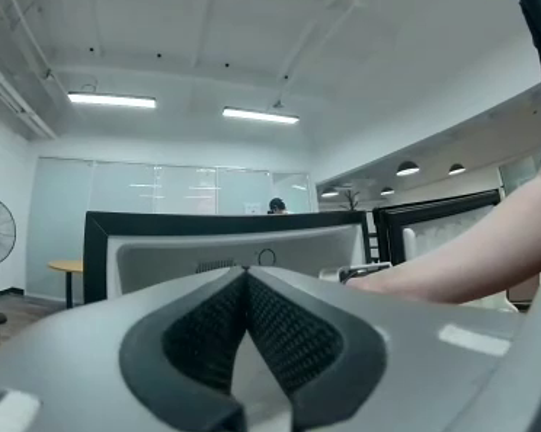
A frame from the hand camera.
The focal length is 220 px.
Compute the depth of the surface at 419,89 in camera coordinates. Answer in feet.
Estimated at 9.2 feet.
Compute the depth of the fridge at pixel 211,240 in camera coordinates. Answer in feet.
Estimated at 0.8 feet.
Compute the depth of the surface at 179,41 in camera coordinates. Answer in feet.
Estimated at 7.8 feet.
